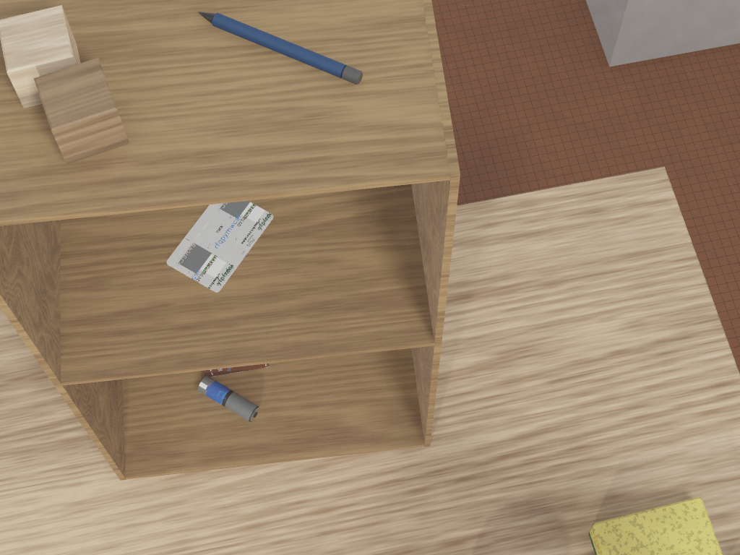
[request] Can you tell me whether the pen at (284, 47) or the card at (220, 242) is closer to the camera?
[reply] The pen, by the look of it.
[request] Could you estimate how far the battery at (228, 398) is from the camera? (in inches)
[reply] About 48.9 in.
[request] distance from camera to the surface at (298, 398)? (in inches)
[reply] About 49.6 in from the camera.
[request] How much distance separates the camera from the surface at (360, 514)? (in inches)
[reply] About 47.8 in from the camera.
[request] I'm checking: the cube at (36, 49) further than 20 in from the camera? (yes/no)
[reply] Yes.
[request] Is the surface at (581, 346) or is the surface at (469, 122) the farther one from the camera?
[reply] I think the surface at (469, 122).
